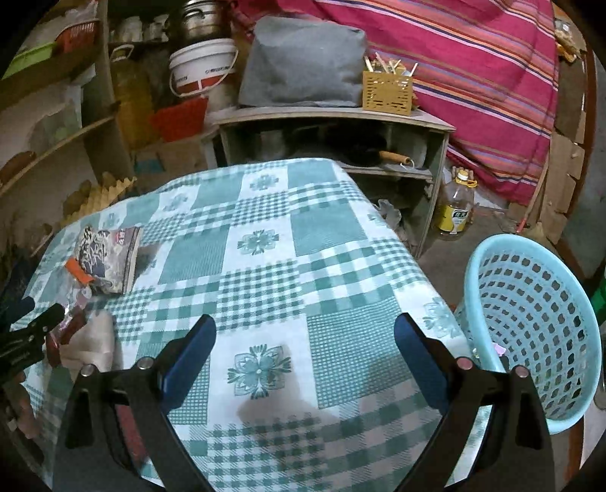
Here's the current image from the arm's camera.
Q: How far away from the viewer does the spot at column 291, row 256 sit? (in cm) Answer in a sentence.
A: Relative to the camera, the spot at column 291, row 256 sits at a depth of 24.2 cm.
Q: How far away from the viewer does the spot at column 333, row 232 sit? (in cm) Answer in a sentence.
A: Relative to the camera, the spot at column 333, row 232 sits at a depth of 26.5 cm.
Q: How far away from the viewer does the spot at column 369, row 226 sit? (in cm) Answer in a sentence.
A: Relative to the camera, the spot at column 369, row 226 sits at a depth of 26.7 cm.
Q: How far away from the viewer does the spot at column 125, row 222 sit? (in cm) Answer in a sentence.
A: Relative to the camera, the spot at column 125, row 222 sits at a depth of 32.9 cm.
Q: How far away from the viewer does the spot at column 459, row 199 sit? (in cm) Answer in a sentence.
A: Relative to the camera, the spot at column 459, row 199 sits at a depth of 86.7 cm.
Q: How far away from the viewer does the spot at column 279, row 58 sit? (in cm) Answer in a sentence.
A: Relative to the camera, the spot at column 279, row 58 sits at a depth of 57.2 cm.
